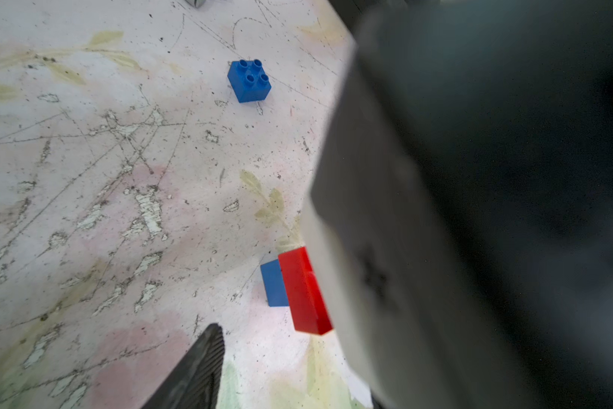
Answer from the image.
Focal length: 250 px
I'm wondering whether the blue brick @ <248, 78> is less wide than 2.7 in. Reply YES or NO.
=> YES.
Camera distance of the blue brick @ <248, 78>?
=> 0.245 m.
